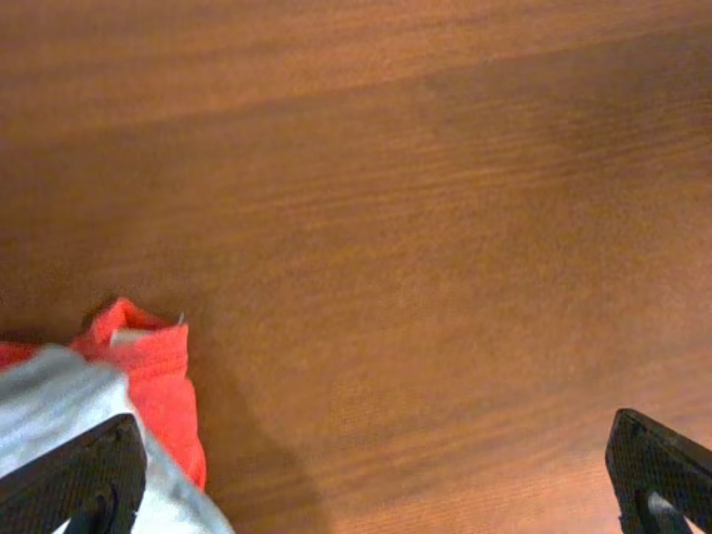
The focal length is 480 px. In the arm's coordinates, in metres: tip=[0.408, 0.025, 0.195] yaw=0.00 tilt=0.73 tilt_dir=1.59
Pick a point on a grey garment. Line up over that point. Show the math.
Grey garment: at (54, 395)
Going straight down, the gripper lands at: (382, 414)
Error right in the picture ≈ -0.160 m
Error up in the picture ≈ 0.008 m
Picture right, in the arm's axes = (cos(yaw), sin(yaw)) = (cos(0.00), sin(0.00)) = (1.000, 0.000)
Picture up, in the arm's axes = (-sin(yaw), cos(yaw)) = (0.000, 1.000)
Move = error right * picture right + error up * picture up = -0.160 * (1.000, 0.000) + 0.008 * (0.000, 1.000) = (-0.160, 0.008) m
Target = tip + move = (0.408, 0.025) + (-0.160, 0.008) = (0.248, 0.033) m
Length of the move = sqrt((-0.160)^2 + 0.008^2) = 0.160 m
Lined up before the move (within 0.02 m)? 0.160 >= 0.02, so no
